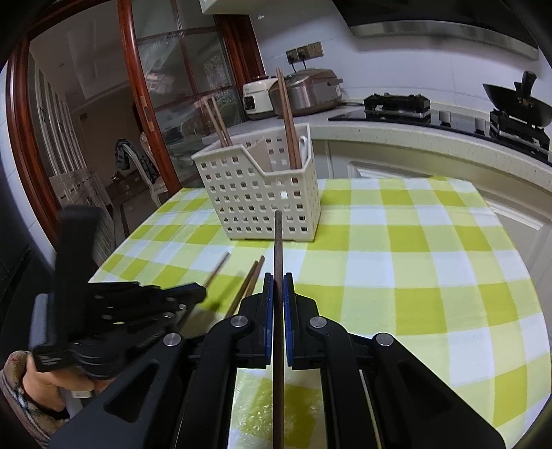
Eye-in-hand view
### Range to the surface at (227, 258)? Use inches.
12.2 inches

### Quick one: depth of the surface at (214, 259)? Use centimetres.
31.3 centimetres

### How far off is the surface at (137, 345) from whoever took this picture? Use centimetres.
9.3 centimetres

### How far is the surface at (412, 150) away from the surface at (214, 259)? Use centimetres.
47.0 centimetres

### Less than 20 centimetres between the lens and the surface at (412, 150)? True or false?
false

